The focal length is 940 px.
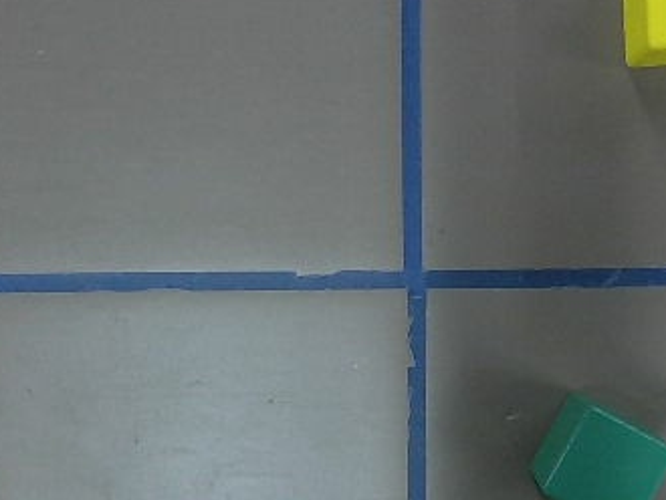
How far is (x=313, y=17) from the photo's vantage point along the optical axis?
19.44 inches

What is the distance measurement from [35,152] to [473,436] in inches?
10.82

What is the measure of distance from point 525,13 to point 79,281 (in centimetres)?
27.0

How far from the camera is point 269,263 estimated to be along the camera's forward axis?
49.7cm

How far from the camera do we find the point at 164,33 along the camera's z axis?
499mm

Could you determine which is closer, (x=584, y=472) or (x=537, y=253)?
(x=584, y=472)

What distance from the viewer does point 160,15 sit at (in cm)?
49.9

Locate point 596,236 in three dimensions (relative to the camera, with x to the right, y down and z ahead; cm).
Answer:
(13.7, -0.7, 48.5)

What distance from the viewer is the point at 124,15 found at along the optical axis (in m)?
0.500

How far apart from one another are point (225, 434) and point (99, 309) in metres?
0.094

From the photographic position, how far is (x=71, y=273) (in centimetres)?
50.4

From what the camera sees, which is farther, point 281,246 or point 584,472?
point 281,246

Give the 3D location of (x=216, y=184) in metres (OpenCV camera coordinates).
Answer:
(-0.060, -0.034, 0.498)

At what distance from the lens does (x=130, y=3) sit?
500 mm

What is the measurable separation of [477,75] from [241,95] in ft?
0.400

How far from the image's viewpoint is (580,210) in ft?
1.593

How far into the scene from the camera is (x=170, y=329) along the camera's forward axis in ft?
1.643

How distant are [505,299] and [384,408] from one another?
8.6cm

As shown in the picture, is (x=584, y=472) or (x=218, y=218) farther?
(x=218, y=218)

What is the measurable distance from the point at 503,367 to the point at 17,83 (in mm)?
294

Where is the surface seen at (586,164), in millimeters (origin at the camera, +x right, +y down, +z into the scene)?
(131, -44, 485)
